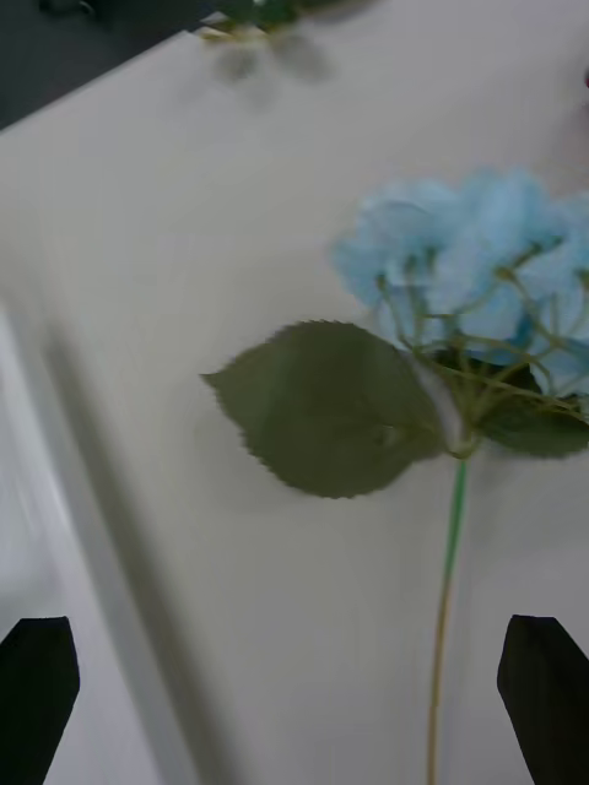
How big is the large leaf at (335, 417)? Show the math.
Actual size: about 9.4 cm
Edges: (282, 331), (378, 487)
Size in the image = sqrt((378 - 282)^2 + (487 - 331)^2) = 183 px
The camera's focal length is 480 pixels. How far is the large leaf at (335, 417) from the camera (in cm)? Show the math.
Distance = focal length * actual size / size in the image = 480 * 9.4 / 183 = 24.7 cm
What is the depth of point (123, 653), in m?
0.187
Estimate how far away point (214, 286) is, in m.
0.278
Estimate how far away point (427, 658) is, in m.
0.201
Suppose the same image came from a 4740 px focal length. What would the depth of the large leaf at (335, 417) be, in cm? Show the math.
Distance = focal length * actual size / size in the image = 4740 * 9.4 / 183 = 243.5 cm
